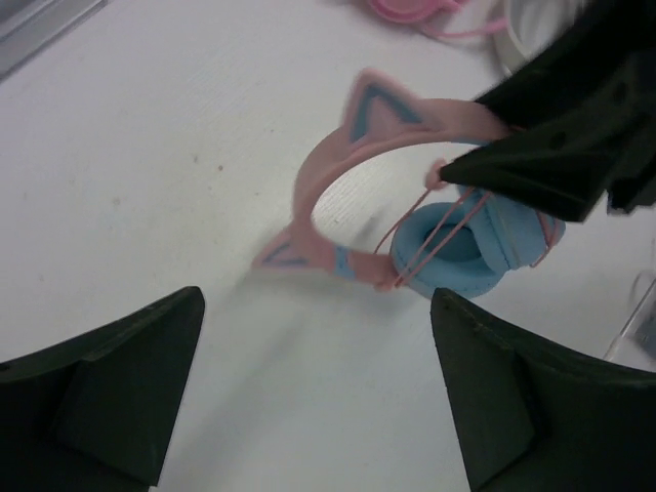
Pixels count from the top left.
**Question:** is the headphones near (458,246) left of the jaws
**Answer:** No

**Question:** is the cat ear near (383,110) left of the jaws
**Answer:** No

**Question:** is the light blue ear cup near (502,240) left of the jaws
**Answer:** No

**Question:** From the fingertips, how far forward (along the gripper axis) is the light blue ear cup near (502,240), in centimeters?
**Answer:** 7.4 cm

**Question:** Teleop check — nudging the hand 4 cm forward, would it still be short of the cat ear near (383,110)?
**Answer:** Yes

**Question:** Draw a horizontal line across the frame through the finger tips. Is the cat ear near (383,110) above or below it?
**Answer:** Above

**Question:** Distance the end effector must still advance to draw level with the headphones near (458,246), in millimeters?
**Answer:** 106 mm

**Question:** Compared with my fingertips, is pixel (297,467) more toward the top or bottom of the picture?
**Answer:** Bottom

